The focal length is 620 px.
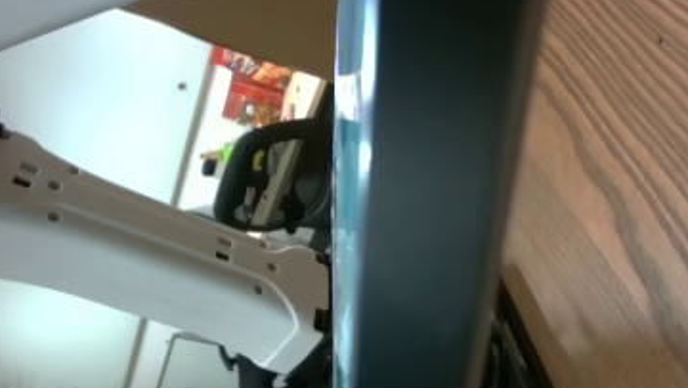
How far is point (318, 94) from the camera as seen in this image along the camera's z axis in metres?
1.92

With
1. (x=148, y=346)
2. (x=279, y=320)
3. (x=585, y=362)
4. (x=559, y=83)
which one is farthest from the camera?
(x=148, y=346)

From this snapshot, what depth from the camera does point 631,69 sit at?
40.5cm

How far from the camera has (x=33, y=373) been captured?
2695 mm

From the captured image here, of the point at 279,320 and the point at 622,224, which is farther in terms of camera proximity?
the point at 622,224

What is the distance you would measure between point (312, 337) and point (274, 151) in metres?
1.63

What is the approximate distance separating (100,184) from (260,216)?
5.546ft

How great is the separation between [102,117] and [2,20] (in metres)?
2.17

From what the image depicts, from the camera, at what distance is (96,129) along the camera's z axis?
2263 millimetres

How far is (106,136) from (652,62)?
2.17 meters

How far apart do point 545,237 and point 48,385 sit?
2.85 m

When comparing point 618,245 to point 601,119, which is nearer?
point 618,245

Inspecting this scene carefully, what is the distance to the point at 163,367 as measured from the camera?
278.2 centimetres

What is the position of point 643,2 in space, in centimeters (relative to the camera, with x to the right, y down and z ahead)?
(19.6, -12.4, 41.2)

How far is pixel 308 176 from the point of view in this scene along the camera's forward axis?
1970 millimetres

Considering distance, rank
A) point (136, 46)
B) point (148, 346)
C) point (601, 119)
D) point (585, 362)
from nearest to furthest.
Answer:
point (585, 362), point (601, 119), point (136, 46), point (148, 346)

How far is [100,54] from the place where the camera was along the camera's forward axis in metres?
2.18

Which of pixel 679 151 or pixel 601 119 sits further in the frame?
pixel 601 119

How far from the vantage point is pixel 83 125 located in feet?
7.39

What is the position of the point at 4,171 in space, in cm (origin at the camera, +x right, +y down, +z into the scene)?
(-16.5, -1.1, 30.1)

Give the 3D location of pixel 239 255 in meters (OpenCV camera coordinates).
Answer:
(-0.059, 0.035, 0.350)

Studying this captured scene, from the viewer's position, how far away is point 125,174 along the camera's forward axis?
233.7 cm
